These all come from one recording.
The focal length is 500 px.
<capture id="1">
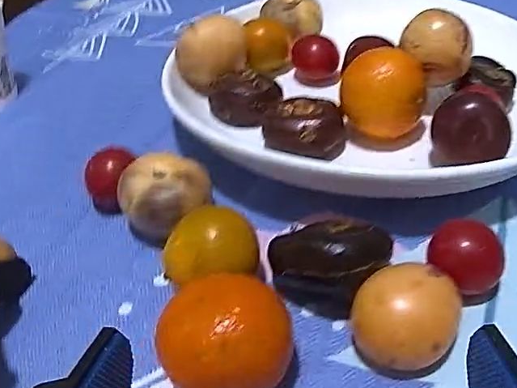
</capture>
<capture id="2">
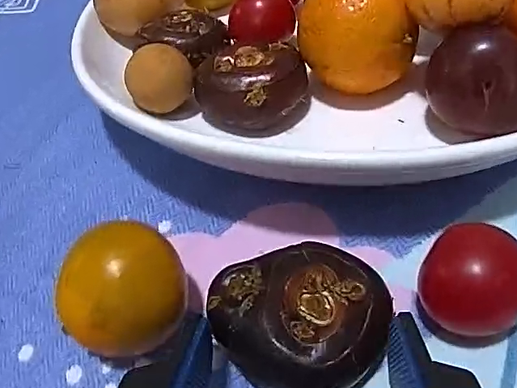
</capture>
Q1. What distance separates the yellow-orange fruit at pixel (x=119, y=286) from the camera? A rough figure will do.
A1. 12cm

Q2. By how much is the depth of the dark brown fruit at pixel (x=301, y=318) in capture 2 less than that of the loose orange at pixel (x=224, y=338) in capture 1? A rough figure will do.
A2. 3cm

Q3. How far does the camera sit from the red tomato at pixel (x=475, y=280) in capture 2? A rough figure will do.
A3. 12cm

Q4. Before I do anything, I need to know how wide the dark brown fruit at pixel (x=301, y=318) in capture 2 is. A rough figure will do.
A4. 4cm

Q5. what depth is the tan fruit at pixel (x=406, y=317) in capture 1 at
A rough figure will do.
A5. 16cm

